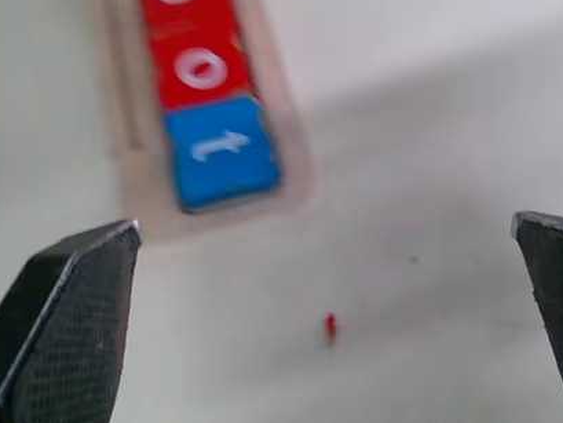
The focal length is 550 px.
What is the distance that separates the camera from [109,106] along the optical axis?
19.9 cm

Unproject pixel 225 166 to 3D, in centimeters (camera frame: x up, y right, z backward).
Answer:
(1.5, -1.9, -18.2)

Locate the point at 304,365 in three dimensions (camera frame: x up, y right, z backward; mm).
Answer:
(-46, 7, -164)

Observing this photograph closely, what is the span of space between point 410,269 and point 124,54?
0.130m

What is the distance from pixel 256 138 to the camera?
185 millimetres

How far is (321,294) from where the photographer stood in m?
0.175

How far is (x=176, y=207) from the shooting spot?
0.185 meters

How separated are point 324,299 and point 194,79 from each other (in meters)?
0.089

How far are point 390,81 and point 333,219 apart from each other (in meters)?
0.059

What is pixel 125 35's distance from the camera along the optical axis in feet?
0.672

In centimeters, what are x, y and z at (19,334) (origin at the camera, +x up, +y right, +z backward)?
(-1.4, -3.0, -6.3)

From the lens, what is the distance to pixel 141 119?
19.5 centimetres

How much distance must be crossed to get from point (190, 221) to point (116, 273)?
9.4cm

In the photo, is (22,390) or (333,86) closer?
(22,390)

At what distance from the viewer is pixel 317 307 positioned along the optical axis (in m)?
0.173

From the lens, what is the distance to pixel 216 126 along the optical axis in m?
0.186

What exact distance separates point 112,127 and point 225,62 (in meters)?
0.047

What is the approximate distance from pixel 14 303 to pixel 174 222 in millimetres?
116

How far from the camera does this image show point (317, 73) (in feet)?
0.663
